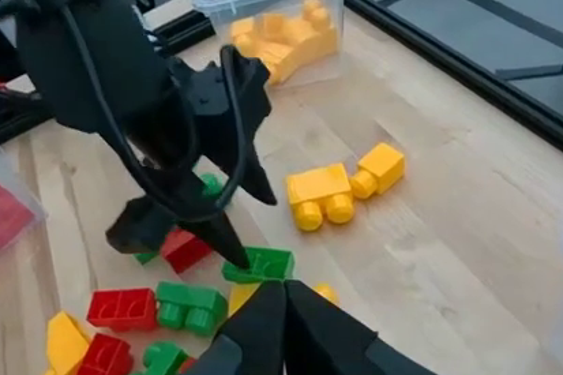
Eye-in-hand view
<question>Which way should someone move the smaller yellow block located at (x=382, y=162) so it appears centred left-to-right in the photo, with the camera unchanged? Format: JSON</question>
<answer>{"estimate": "left"}</answer>
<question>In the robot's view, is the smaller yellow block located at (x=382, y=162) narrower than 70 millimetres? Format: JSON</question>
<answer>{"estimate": true}</answer>
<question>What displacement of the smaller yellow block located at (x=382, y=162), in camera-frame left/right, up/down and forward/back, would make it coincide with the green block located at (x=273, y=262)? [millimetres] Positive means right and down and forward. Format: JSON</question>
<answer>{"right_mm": -114, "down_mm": 98, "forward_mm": -37}</answer>
